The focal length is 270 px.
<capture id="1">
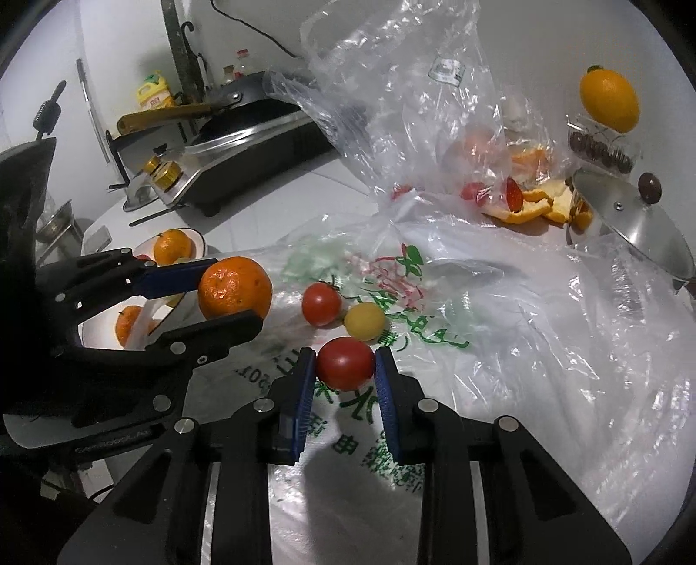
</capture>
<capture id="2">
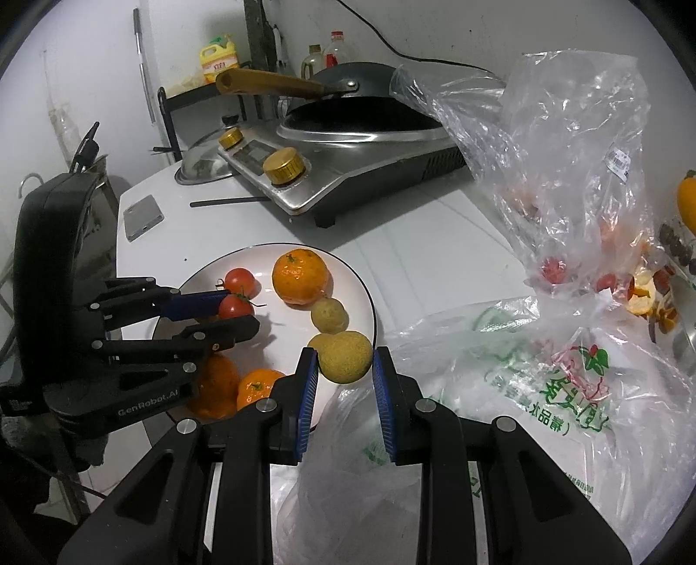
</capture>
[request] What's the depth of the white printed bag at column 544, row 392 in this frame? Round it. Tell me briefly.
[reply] About 15cm.
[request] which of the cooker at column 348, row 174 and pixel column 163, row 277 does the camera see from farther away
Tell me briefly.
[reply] Pixel column 163, row 277 is deeper.
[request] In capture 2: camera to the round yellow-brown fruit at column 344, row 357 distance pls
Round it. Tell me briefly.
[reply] Close to 11cm.
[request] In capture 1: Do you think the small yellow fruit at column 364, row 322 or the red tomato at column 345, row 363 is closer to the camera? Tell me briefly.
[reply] The red tomato is closer.
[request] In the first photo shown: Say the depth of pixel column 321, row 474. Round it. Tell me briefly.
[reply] 12cm.
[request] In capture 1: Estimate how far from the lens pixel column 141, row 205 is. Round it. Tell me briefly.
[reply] Approximately 48cm.
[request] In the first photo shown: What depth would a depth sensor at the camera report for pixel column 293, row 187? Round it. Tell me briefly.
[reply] It's about 35cm away.
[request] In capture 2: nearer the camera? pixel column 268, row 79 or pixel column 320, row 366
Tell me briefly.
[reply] pixel column 320, row 366
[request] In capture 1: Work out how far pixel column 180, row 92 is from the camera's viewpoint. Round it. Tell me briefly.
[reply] Looks like 74cm.
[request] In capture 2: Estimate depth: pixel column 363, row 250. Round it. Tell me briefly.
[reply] 27cm.
